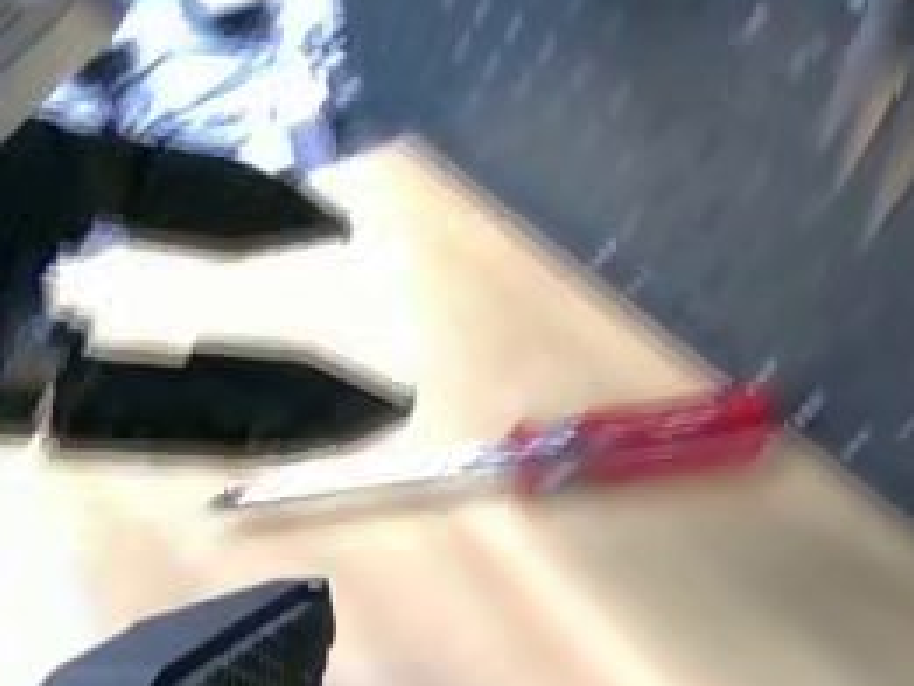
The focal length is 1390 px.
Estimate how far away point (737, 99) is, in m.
0.37
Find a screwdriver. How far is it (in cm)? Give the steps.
Location: (698, 432)
Opposite edges: (227, 509), (780, 420)
Apparent span = √((780 - 227)² + (509 - 420)²) = 560 px
True span ≈ 18.2 cm
Depth = focal length · true span / apparent span = 1390 · 18.2 / 560 = 45.2 cm
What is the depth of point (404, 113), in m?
0.60
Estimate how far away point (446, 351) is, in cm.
50.3
